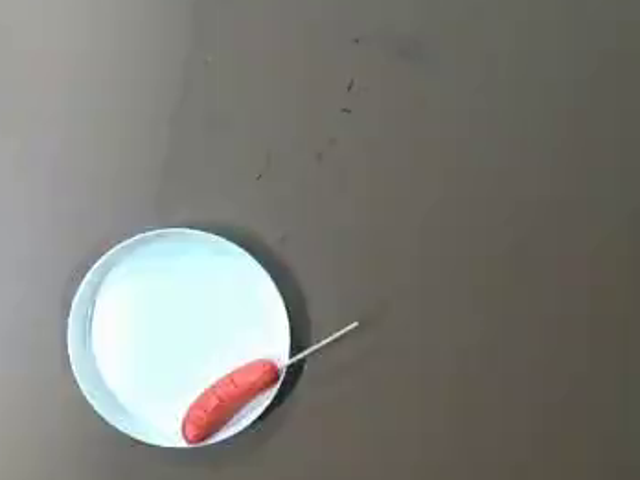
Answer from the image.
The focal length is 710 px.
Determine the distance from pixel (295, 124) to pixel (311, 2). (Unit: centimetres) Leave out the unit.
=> 9.6
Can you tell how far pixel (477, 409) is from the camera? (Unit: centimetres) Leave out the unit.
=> 60.8
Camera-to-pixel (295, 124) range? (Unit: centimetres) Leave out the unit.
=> 58.5
